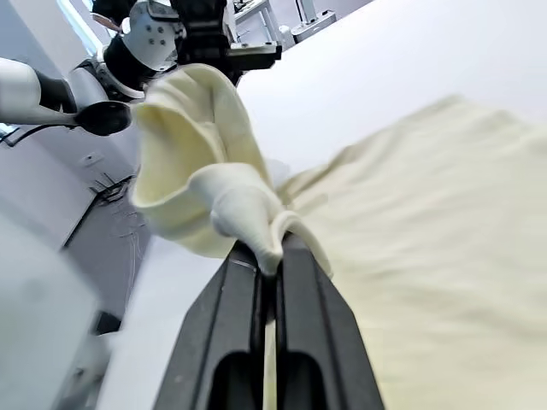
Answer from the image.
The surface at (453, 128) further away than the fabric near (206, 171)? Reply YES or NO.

YES

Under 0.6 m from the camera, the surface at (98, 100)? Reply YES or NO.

YES

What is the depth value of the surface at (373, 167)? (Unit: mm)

277 mm

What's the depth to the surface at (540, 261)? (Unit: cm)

15.6 cm

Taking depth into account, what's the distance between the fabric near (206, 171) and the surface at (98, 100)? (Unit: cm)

30.8 cm

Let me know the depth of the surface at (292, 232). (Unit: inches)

3.3 in

